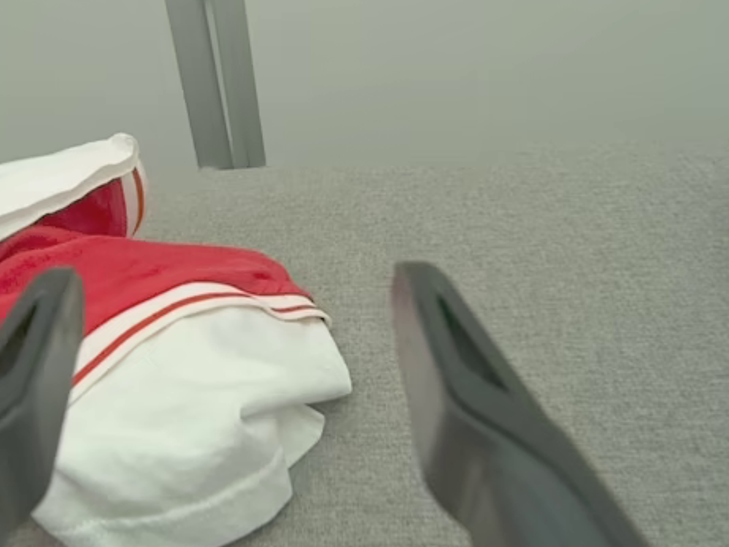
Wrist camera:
1. Next: point (680, 380) or point (718, 228), which is closer to the camera? Tell me briefly.
Point (680, 380), I think.
2. As seen in the photo, which lies farther from the camera: point (449, 220) or point (158, 533)? Tell me briefly.
Point (449, 220), I'd say.
3. Quick one: depth of point (275, 484)? Answer in a sentence.
Point (275, 484) sits about 25.0 centimetres away.
